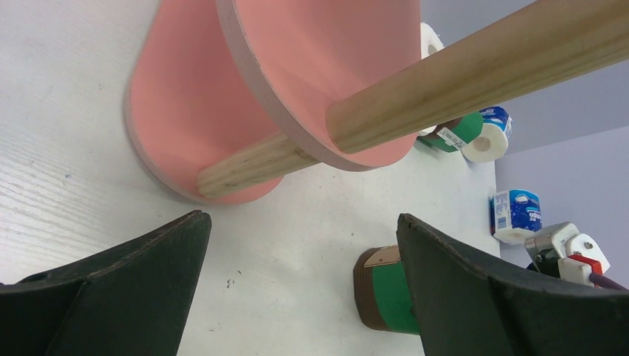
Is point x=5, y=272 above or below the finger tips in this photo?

Below

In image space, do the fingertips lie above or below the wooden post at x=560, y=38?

Below

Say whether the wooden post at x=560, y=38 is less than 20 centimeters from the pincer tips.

Yes

